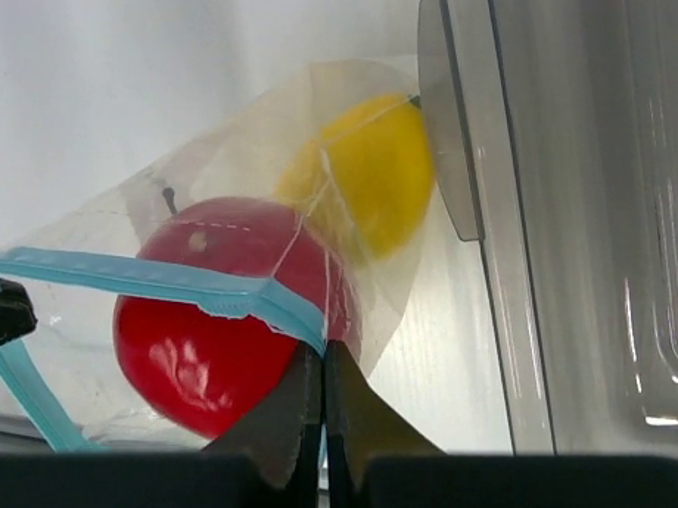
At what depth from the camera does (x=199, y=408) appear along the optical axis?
0.158 meters

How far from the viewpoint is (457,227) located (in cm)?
22.0

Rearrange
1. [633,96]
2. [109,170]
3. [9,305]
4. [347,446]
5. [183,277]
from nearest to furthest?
[347,446] → [183,277] → [9,305] → [633,96] → [109,170]

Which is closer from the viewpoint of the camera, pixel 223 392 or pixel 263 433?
pixel 263 433

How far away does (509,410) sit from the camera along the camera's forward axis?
8.99 inches

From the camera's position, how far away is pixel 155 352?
0.531ft

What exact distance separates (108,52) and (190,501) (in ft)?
1.355

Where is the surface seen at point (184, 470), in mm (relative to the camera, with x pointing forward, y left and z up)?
(33, 9, -13)

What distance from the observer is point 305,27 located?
32.4 centimetres

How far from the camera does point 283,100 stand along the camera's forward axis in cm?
33.8

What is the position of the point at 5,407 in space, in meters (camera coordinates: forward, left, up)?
(0.547, 0.325, -0.149)

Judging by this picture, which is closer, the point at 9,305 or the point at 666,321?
the point at 9,305

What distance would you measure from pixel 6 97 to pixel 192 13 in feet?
0.622

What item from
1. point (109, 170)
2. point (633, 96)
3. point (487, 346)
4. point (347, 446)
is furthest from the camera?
point (109, 170)

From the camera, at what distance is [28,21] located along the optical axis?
412 millimetres

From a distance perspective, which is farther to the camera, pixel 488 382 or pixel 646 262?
pixel 488 382

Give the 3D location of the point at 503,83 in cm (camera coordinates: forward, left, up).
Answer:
(20.7, -5.8, 6.0)

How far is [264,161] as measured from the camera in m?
0.352

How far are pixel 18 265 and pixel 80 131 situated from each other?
0.938ft

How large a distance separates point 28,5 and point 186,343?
368 mm

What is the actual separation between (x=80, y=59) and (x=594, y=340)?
14.72 inches

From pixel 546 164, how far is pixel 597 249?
49 millimetres

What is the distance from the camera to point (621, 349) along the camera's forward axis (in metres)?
0.292
